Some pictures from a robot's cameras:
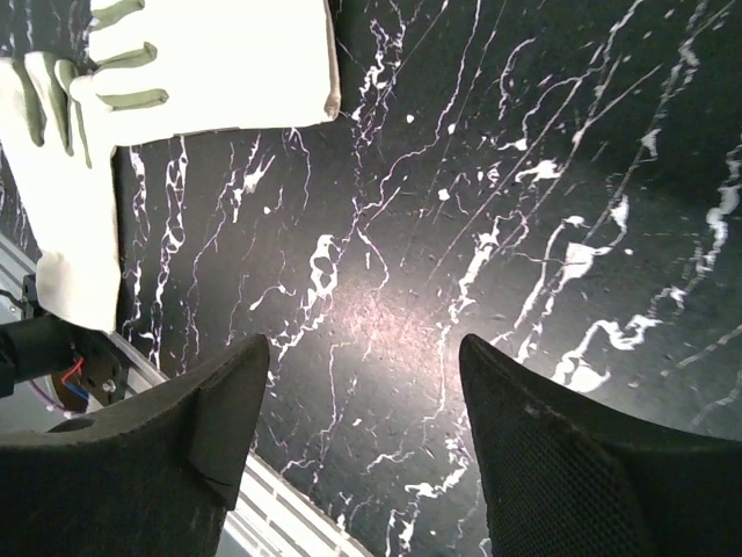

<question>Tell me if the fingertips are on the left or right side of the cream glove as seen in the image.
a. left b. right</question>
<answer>b</answer>
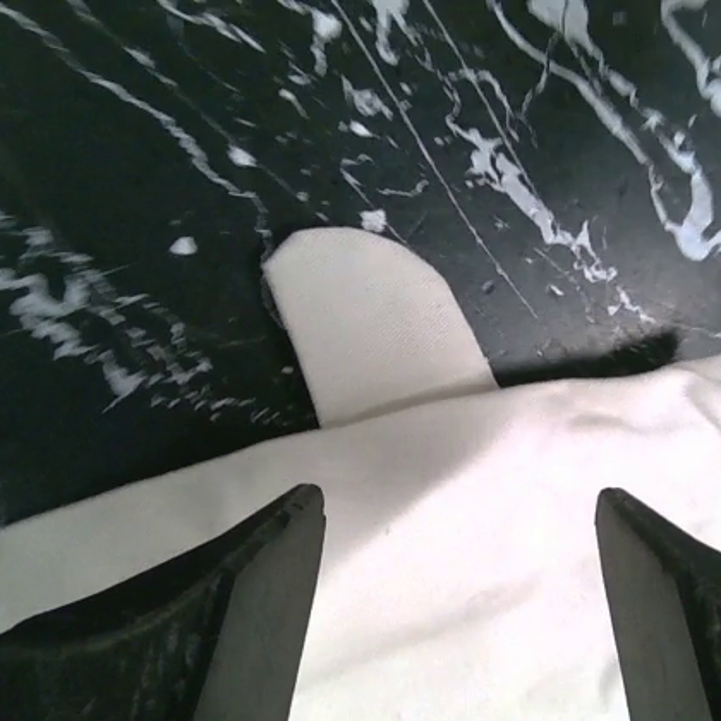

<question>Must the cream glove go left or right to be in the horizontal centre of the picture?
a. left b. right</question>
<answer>a</answer>
